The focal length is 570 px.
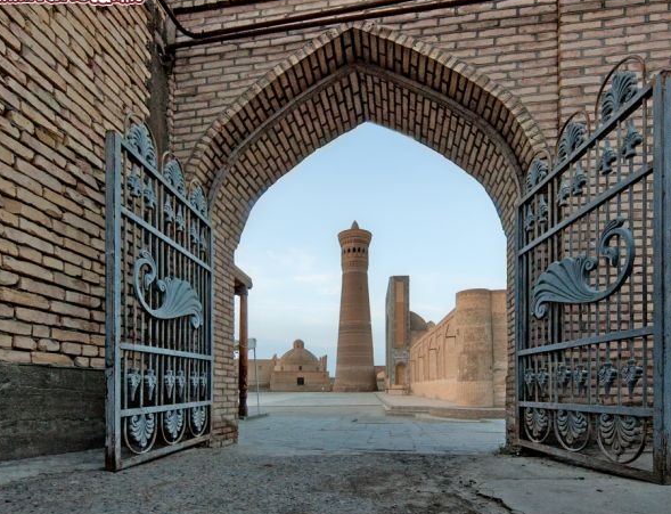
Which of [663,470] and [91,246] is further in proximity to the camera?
[91,246]

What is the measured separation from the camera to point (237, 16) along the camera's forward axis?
5363 millimetres

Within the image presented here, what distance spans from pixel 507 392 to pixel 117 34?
4385mm

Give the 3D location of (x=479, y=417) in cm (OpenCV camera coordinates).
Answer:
(274, 307, 1091)

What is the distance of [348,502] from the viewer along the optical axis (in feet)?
8.61

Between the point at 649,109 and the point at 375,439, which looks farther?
the point at 375,439

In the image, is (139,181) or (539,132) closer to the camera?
(139,181)

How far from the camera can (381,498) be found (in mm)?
2693

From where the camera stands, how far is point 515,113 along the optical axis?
15.7 feet

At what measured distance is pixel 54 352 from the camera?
11.7 ft

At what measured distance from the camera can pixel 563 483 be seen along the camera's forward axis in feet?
9.61

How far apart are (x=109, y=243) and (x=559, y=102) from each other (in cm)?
365

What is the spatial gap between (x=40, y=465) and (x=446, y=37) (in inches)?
174

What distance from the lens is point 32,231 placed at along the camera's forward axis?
11.2 ft

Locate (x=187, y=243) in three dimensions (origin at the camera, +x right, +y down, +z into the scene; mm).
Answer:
(-1160, -108, 4517)

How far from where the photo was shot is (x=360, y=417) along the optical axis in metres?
10.8

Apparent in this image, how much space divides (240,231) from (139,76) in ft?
6.32

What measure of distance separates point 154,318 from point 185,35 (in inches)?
118

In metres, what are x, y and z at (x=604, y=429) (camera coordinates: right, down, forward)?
(1.55, 0.99, 3.27)

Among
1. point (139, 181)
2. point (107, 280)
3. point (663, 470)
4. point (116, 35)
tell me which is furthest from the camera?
point (116, 35)

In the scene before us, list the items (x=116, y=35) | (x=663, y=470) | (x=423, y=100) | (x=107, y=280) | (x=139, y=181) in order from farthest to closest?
(x=423, y=100) > (x=116, y=35) > (x=139, y=181) > (x=107, y=280) > (x=663, y=470)

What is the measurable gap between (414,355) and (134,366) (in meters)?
22.0

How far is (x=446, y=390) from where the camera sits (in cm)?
1613
